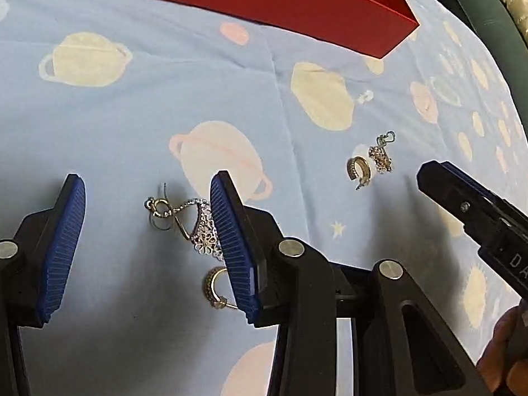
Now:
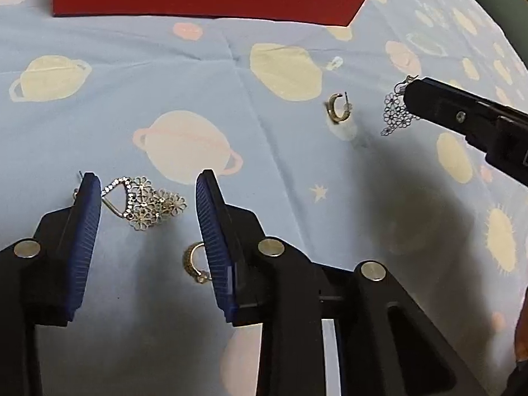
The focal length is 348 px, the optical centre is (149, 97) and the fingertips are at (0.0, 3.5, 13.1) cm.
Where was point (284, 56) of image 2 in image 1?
[323, 80]
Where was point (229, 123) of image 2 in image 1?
[264, 143]
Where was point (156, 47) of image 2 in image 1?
[201, 45]
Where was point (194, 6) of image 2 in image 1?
[242, 7]
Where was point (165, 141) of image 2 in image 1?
[201, 152]
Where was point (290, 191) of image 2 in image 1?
[312, 223]
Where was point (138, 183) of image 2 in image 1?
[170, 196]
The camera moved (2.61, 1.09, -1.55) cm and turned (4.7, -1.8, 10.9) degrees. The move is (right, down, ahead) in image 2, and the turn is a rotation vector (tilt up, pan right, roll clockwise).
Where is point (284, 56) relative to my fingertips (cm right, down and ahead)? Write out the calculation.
Same point in image 1: (323, 80)
Lens distortion: too large to triangulate
Depth ≈ 21.9 cm
Right of the camera ≈ 9.0 cm
Down from the camera ≈ -2.8 cm
Offset = (right, down, depth) - fingertips = (9.0, -2.8, 21.9) - (0.0, 3.5, 13.1) = (9.0, -6.3, 8.8) cm
Between the fingers? no
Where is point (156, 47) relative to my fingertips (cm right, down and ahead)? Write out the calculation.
Same point in image 1: (201, 45)
Lens distortion: small
Corrected for the turn = (201, 45) rotated by (-4.7, 1.8, -10.9) degrees = (204, 64)
Disparity in x = 204 - 156 = 48 px
Pixels from centre = 204 - 149 = 55 px
Depth = (focal length * move right - pixels from centre * move ahead) / disparity = (348 * 2.61 - 55 * (-1.55)) / 48 = (908.28 - (-85.25)) / 48 = 993.53 / 48 = 20.7 cm
Right of the camera = (x - centre x) * depth / focal length = (156 - 149) * 20.7 / 348 = 0.4 cm
Down from the camera = (y - centre y) * depth / focal length = (47 - 97) * 20.7 / 348 = -3.0 cm
Offset = (right, down, depth) - fingertips = (0.4, -3.0, 20.7) - (0.0, 3.5, 13.1) = (0.4, -6.5, 7.6) cm
Between the fingers? no
